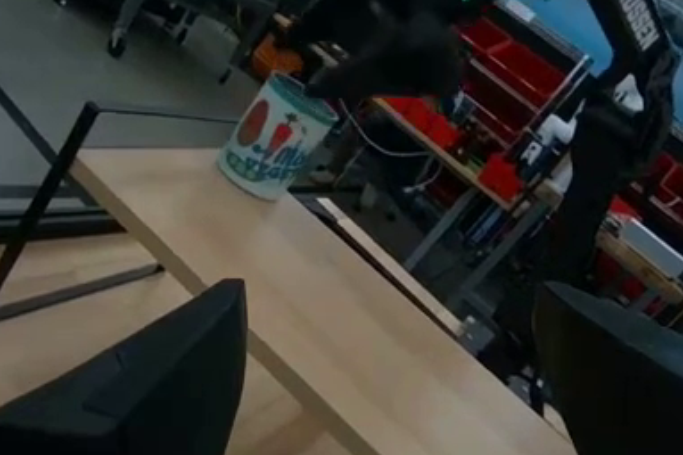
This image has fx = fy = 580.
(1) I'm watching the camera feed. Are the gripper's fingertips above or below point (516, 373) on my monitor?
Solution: above
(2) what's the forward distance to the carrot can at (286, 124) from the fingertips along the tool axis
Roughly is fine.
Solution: about 34 centimetres
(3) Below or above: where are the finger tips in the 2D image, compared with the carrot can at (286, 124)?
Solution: below
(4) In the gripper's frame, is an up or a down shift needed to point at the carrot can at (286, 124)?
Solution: down
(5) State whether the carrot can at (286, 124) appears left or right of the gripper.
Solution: left
